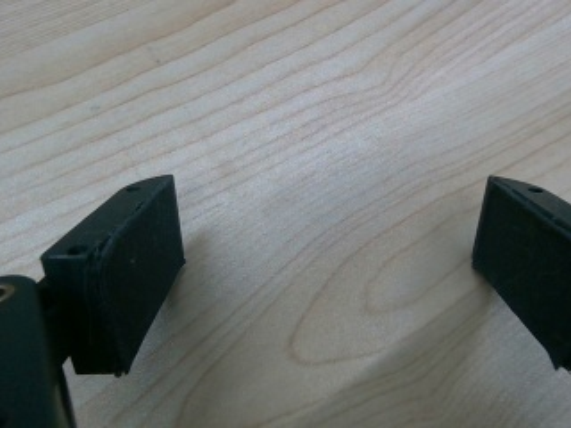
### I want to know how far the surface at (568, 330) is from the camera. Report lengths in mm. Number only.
60

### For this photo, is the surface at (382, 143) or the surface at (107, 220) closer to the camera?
surface at (107, 220)

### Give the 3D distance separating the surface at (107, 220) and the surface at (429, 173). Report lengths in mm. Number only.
84

